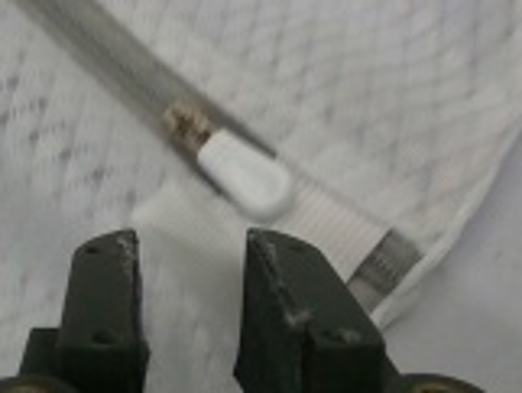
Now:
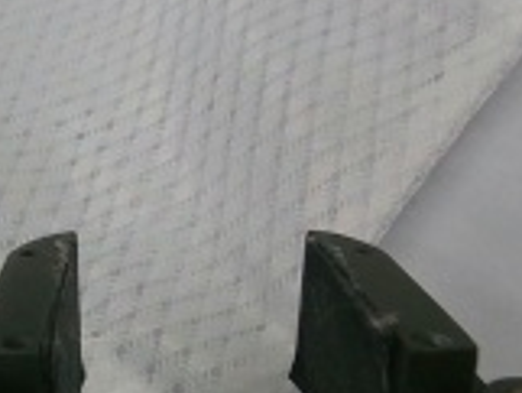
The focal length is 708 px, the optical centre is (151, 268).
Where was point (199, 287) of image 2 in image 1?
[400, 56]
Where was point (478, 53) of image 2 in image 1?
out of view
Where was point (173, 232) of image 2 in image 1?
[365, 6]
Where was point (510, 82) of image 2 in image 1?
out of view
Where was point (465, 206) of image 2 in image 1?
out of view
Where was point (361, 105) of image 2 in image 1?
out of view
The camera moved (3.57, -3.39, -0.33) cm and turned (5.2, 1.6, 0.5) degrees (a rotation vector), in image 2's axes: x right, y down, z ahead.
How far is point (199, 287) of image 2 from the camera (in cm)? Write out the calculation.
Match in image 1: (400, 56)
Lens distortion: small
Corrected for the turn = (400, 56) rotated by (-5.2, -1.6, -0.5) degrees = (371, 124)
Shift in x = 371 - 199 = 172 px
Pixels from centre = 371 - 151 = 220 px
Depth = (focal length · move right - pixels from centre · move ahead) / shift = (708 · 3.57 - 220 · (-0.33)) / 172 = (2527.56 - (-72.6)) / 172 = 2600.16 / 172 = 15.1 cm
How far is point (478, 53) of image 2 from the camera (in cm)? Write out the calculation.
Match in image 1: out of view, so can't triangulate
Depth ≈ 15.9 cm
